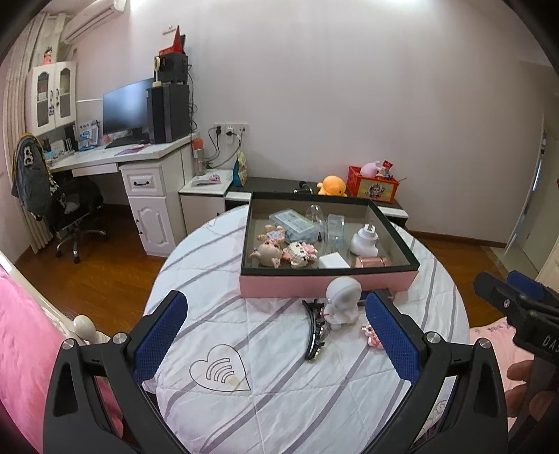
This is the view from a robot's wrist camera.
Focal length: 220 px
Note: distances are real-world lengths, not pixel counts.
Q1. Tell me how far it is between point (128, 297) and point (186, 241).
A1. Approximately 1.027 meters

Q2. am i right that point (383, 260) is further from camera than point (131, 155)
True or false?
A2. False

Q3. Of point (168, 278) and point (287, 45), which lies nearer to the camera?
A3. Point (168, 278)

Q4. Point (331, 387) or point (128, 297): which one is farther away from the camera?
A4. Point (128, 297)

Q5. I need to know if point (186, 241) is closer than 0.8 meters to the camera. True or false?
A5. True

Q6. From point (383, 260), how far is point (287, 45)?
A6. Approximately 1.423 meters

